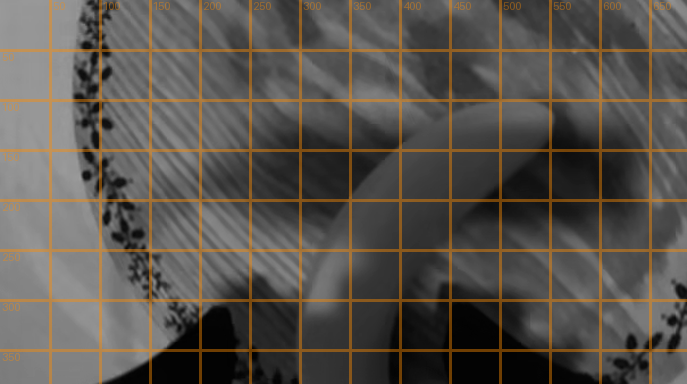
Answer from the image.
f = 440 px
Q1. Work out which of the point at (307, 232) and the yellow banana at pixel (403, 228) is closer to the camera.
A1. yellow banana at pixel (403, 228)

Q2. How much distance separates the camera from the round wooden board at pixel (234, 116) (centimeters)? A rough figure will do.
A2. 18

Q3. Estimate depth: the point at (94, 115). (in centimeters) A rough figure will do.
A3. 20

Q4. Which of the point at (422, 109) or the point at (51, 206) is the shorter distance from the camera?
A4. point at (422, 109)

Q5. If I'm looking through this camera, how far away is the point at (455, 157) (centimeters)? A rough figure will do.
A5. 15

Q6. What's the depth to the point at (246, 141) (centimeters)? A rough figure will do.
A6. 18

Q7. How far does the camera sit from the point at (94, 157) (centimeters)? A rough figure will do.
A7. 21

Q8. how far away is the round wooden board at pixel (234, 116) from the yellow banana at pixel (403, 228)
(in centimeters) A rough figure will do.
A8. 9

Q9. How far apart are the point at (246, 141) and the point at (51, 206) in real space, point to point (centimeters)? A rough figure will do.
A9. 16

